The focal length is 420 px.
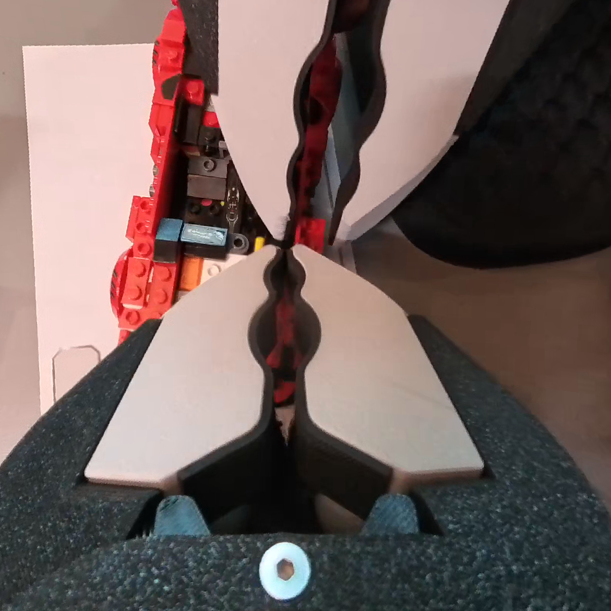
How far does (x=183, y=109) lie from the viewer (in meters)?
0.15

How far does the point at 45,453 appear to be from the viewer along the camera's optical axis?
68 millimetres

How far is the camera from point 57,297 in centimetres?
15.8

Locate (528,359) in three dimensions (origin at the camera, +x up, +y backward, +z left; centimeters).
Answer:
(-2.2, -18.4, -9.4)

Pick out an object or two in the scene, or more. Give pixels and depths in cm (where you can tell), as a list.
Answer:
- red lego model (165,265): 14.5 cm
- white sheet (83,157): 16.6 cm
- black mesh chair (544,157)

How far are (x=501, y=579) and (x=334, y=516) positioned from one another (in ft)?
0.39

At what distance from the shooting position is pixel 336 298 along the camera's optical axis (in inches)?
4.01

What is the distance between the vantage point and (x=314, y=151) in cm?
15.4

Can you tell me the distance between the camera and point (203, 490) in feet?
0.22

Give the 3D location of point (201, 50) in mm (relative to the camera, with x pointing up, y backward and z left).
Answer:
(65, -100, 26)

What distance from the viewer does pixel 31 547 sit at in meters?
0.06

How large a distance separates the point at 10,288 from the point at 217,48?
0.12 meters

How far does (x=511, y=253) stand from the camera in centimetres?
17.5

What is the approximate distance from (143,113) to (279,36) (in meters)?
0.10
